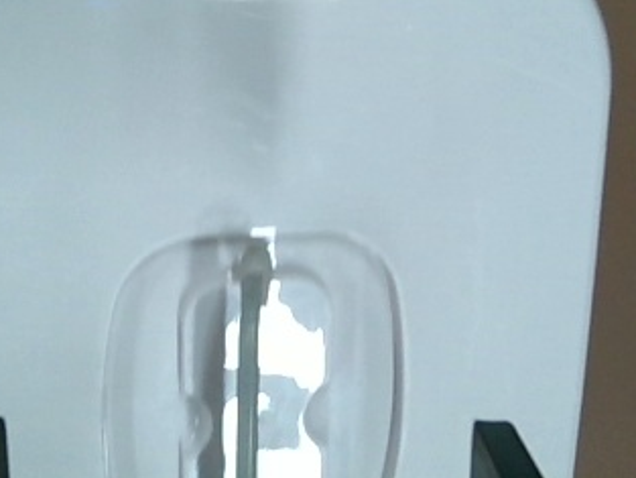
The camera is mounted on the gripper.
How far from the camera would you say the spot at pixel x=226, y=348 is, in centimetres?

Roughly 25.1 centimetres

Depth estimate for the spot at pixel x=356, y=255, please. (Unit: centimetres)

Roughly 25.3 centimetres

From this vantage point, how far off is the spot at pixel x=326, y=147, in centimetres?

Roughly 23.9 centimetres

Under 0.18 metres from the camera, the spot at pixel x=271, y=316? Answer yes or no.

No

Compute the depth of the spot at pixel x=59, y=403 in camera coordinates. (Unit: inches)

Roughly 9.6 inches

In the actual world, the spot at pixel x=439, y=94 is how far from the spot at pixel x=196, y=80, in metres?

Roughly 0.075 metres

